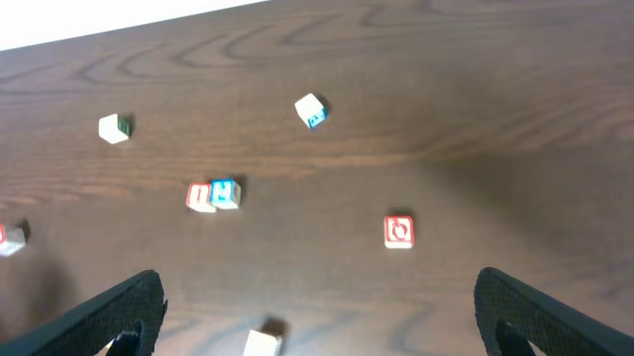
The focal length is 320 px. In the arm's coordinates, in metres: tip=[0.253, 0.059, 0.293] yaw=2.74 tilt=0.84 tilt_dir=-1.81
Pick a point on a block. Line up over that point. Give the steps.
Block: at (399, 223)
Going straight down, the gripper lands at: (361, 307)
Gap right in the picture ~ 0.049 m
Gap up in the picture ~ 0.089 m
Picture right, in the arm's axes = (cos(yaw), sin(yaw)) = (cos(2.74), sin(2.74)) = (-0.920, 0.391)
Picture up, in the arm's axes = (-sin(yaw), cos(yaw)) = (-0.391, -0.920)
Move = gap right * picture right + gap up * picture up = 0.049 * (-0.920, 0.391) + 0.089 * (-0.391, -0.920) = (-0.080, -0.063) m
Goal = tip + move = (0.253, 0.059) + (-0.080, -0.063) = (0.173, -0.004) m
Length of the move = sqrt((-0.080)**2 + (-0.063)**2) = 0.102 m
Already lined up (within 0.02 m)? 0.102 >= 0.02, so no
